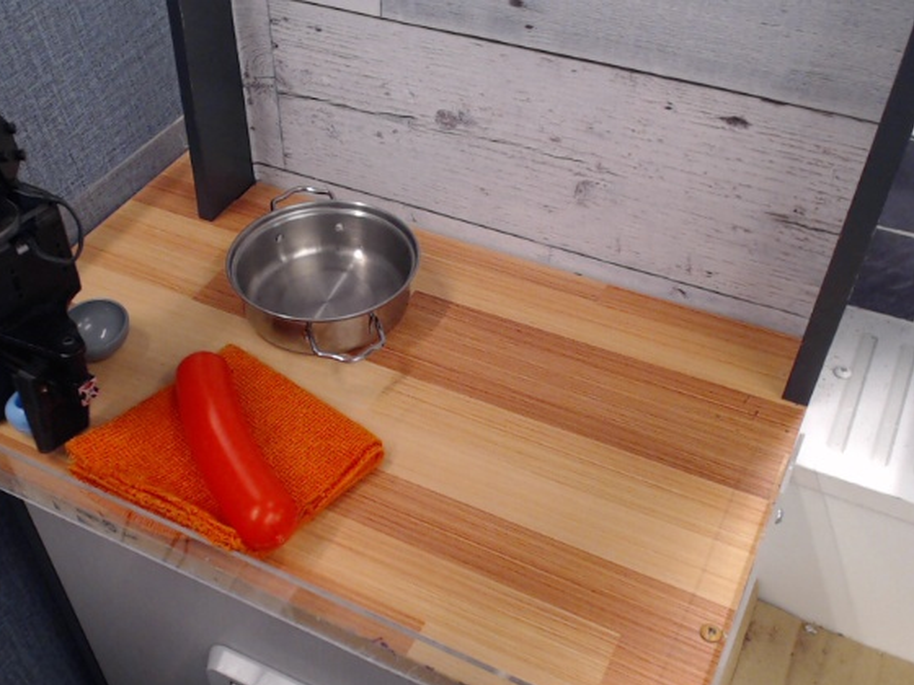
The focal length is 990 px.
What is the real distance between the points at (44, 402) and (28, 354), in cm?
2.6
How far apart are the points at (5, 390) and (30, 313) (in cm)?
6.5
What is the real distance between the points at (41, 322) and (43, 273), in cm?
2.2
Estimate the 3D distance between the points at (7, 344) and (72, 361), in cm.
5.0
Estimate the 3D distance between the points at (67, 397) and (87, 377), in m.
0.01
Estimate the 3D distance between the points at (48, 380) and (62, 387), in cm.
0.7
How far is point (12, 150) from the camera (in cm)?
41.1
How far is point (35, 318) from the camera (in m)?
0.43
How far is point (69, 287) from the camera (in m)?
0.45
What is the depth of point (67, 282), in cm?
44.3
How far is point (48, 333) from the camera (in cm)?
42.0
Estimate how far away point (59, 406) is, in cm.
44.9
